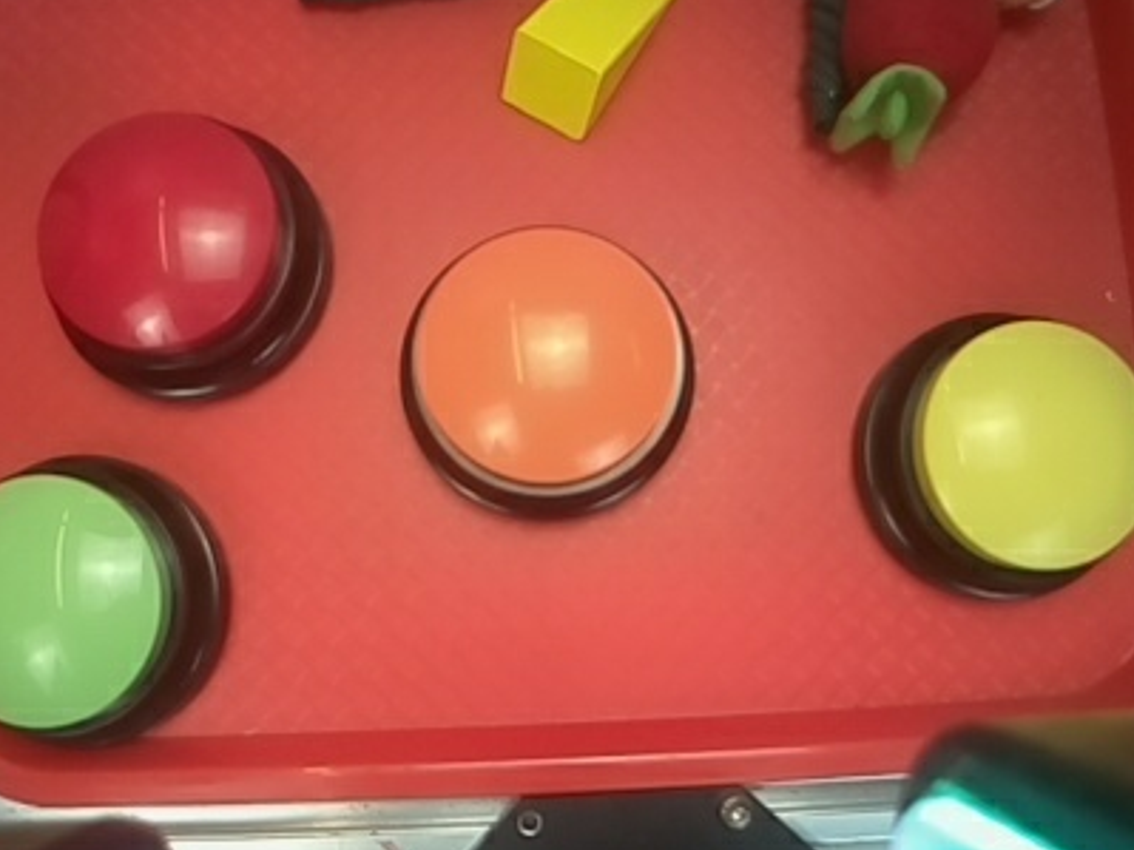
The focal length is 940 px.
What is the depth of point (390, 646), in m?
0.286
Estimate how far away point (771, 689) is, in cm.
28.8
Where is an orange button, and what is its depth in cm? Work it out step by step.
Pixel: (547, 362)
Edge pixels: (547, 228), (547, 513)
Apparent size = 513 - 228 = 285 px
Real size ~ 7.9 cm
Distance = focal length * real size / apparent size = 940 * 7.9 / 285 = 26.1 cm
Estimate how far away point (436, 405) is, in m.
0.261
